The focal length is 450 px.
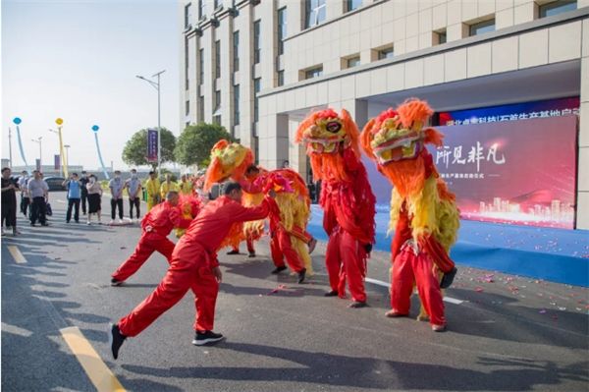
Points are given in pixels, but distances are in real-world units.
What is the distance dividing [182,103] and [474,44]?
29.7m

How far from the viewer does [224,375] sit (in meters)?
3.30

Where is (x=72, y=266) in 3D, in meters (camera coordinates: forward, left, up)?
(7.22, 3.55, -1.13)

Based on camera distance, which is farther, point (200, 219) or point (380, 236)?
point (380, 236)

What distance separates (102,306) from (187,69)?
1327 inches

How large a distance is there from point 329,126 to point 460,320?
2435 mm

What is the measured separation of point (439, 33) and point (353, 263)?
9927 millimetres

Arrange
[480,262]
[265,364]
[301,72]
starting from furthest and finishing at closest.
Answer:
[301,72] > [480,262] > [265,364]

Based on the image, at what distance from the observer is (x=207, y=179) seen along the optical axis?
20.8ft

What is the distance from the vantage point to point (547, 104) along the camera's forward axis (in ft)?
38.2

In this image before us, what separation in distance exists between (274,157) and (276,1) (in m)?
13.6

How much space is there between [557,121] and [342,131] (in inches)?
246

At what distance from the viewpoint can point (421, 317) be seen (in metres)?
4.45

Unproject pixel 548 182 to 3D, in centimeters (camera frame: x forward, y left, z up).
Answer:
(920, -516, 28)

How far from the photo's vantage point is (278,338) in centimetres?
403

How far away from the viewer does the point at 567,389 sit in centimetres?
308

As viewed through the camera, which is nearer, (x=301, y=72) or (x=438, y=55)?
(x=438, y=55)

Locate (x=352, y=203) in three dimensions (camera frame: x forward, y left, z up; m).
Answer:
(4.92, -0.64, -0.09)

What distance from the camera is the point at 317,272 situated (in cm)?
668

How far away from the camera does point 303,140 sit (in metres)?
5.23

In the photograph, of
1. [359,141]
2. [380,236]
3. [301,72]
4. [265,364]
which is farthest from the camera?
[301,72]

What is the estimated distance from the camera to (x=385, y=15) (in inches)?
529

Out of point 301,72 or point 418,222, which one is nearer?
point 418,222
